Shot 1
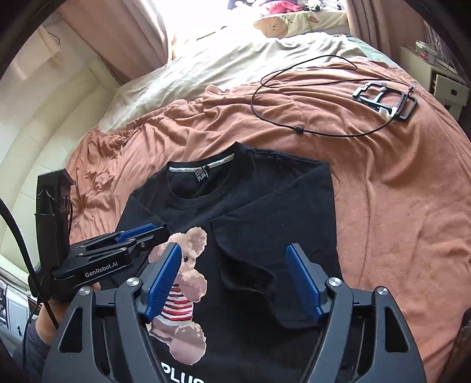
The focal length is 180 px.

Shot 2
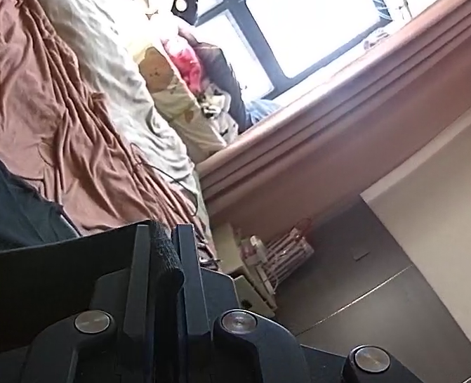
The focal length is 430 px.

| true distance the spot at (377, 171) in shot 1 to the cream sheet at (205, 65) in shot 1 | 27 inches. |
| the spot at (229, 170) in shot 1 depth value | 12 inches. |
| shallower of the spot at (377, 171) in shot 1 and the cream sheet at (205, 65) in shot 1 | The spot at (377, 171) in shot 1. |
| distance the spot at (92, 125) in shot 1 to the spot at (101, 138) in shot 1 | 17 inches. |
